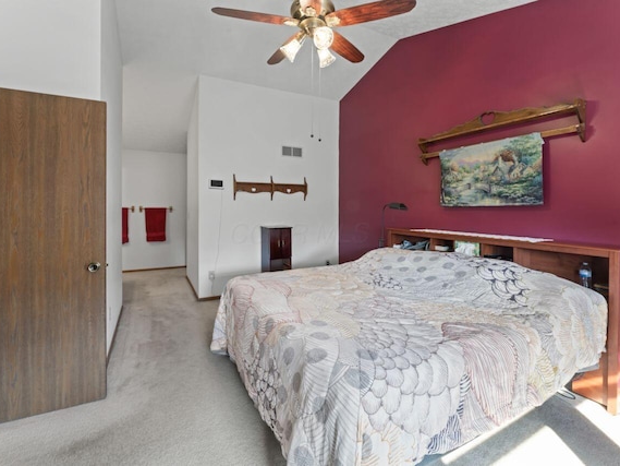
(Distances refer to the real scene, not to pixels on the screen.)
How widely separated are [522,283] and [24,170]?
9.93ft

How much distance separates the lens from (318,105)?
4.64 m

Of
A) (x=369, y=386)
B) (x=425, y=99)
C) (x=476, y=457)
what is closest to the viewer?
(x=369, y=386)

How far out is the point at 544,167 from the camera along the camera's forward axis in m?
2.36

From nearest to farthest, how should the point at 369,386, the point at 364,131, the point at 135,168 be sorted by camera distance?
1. the point at 369,386
2. the point at 364,131
3. the point at 135,168

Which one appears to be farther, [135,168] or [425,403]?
[135,168]

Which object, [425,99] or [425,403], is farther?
[425,99]

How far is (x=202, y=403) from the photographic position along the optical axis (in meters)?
1.86

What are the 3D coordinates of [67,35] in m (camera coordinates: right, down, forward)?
(-1.66, -1.34, 1.99)

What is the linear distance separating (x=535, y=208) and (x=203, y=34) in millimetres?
3555

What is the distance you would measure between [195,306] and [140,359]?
4.51ft

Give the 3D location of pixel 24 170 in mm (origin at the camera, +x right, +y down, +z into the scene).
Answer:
(-1630, -355, 1654)

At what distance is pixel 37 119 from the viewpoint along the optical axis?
1.68 m

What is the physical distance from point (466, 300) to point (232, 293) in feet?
5.23

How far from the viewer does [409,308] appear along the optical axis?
1.80 metres

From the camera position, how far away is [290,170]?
14.6 ft

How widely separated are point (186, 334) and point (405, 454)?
241 centimetres

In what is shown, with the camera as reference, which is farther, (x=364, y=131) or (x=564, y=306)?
(x=364, y=131)

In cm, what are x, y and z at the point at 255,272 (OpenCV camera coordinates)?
(-78, 56, 425)

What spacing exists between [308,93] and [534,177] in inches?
126

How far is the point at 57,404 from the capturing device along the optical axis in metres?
1.75

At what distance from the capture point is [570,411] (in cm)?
188

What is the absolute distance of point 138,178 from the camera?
19.8 ft
